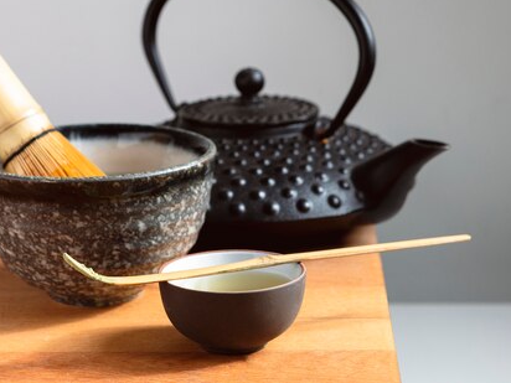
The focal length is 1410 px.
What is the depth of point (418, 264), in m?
0.999
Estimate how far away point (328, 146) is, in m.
0.792
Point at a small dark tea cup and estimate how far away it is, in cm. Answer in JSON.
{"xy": [232, 301], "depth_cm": 60.8}
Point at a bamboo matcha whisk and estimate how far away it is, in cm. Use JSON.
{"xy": [15, 120], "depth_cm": 68.0}
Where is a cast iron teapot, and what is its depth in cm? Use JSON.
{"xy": [292, 133], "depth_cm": 79.5}
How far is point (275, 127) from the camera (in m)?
0.789
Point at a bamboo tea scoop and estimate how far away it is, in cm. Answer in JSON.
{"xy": [261, 260], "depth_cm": 63.5}
